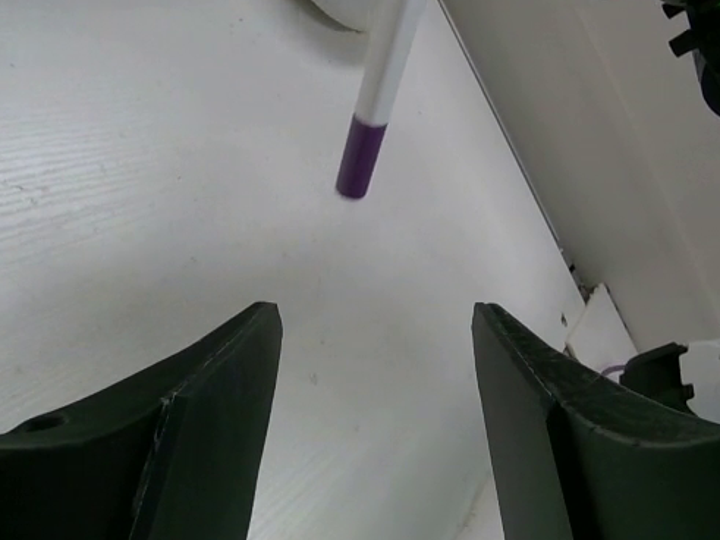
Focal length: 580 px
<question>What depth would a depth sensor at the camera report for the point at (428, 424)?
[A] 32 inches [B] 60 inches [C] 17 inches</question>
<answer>[C] 17 inches</answer>
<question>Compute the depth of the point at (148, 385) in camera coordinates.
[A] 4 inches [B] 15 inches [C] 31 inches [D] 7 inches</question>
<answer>[A] 4 inches</answer>
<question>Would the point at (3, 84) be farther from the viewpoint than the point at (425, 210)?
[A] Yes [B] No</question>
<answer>[B] No</answer>
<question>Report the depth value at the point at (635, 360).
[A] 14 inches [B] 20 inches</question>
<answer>[B] 20 inches</answer>
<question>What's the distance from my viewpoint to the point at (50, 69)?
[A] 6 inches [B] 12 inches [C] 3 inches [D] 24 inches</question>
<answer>[B] 12 inches</answer>
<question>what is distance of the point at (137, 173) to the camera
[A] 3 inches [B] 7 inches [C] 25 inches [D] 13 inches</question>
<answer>[D] 13 inches</answer>
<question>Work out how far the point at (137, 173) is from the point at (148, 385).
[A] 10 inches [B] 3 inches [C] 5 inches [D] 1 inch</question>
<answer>[A] 10 inches</answer>
